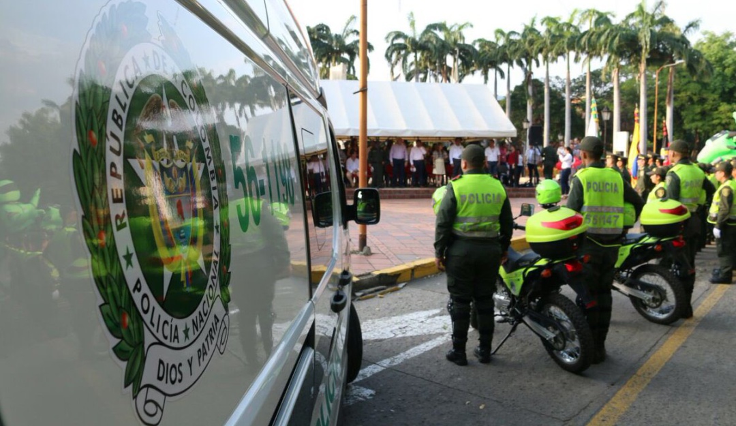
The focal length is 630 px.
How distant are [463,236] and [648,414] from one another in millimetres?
1627

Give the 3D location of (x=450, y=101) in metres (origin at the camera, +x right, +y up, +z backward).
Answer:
(2.75, 3.71, -20.80)

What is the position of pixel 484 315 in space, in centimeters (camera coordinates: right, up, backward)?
(87, -77, -470)

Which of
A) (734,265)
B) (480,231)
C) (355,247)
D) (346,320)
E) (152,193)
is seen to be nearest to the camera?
(152,193)

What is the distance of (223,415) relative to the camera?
1176 millimetres

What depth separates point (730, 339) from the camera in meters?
5.42

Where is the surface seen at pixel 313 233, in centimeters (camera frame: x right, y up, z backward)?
(-21, -8, -247)

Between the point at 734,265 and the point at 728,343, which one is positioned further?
the point at 734,265

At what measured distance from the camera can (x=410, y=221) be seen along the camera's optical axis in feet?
43.4

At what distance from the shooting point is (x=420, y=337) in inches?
216

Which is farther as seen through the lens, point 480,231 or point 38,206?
point 480,231

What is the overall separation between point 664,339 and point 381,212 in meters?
10.1

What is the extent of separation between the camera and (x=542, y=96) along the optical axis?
67.5 m

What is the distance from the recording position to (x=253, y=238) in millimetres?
1525

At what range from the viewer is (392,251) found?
9.34 metres

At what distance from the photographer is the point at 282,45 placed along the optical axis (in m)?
2.28

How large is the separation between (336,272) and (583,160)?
3.16 m

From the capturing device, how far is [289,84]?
2252 millimetres

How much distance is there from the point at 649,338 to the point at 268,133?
4744 mm

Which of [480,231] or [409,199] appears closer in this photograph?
[480,231]

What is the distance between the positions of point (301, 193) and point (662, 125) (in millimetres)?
52183

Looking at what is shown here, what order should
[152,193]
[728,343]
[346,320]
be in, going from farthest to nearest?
[728,343] > [346,320] > [152,193]

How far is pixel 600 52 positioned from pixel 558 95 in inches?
1148
